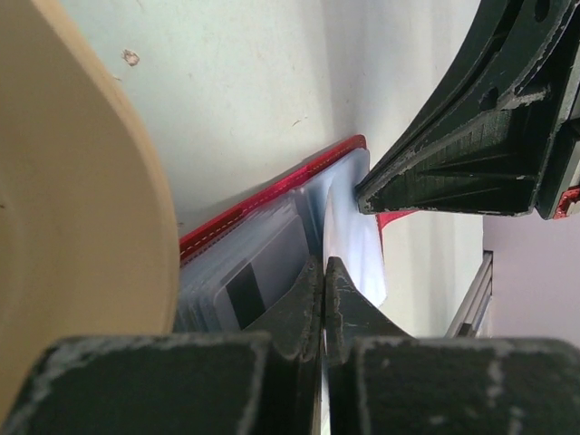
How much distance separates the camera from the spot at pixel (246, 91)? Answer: I'd estimate 140 mm.
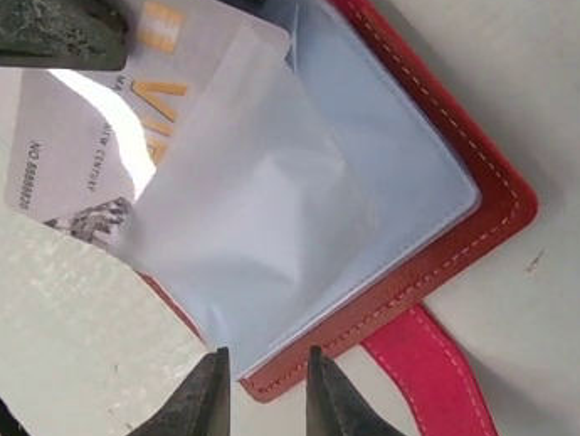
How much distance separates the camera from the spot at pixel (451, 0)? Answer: I'd estimate 154 mm.
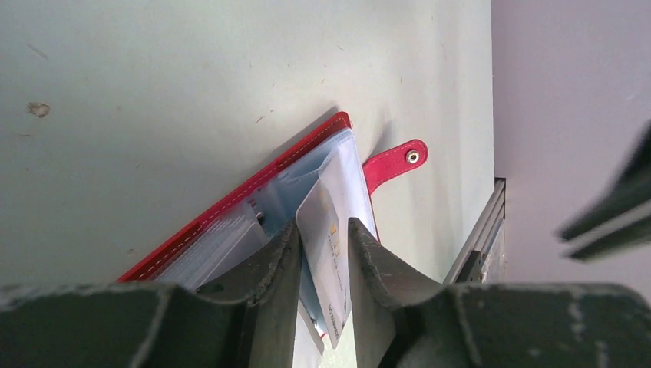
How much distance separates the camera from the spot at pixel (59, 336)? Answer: I'd estimate 31 mm.
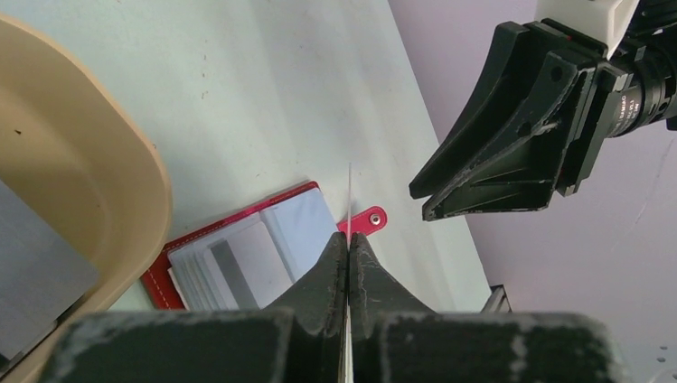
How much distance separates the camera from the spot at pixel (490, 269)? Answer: I'd estimate 699 mm.
